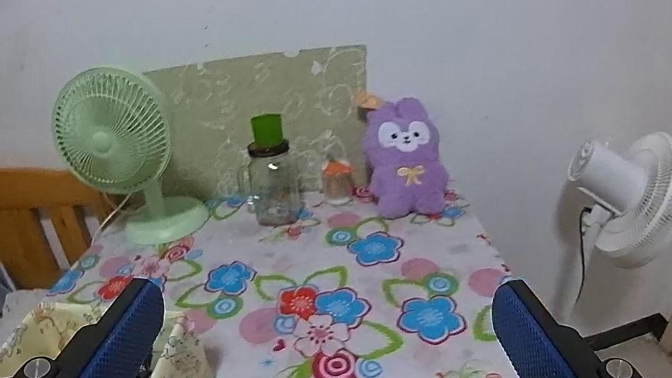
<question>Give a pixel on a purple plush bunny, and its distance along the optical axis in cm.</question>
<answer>(405, 159), 66.9 cm</answer>
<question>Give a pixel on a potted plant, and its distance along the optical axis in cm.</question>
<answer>I can't answer that: there isn't a potted plant in the photo.</answer>
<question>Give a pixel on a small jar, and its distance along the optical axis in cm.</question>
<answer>(338, 182), 72.8 cm</answer>
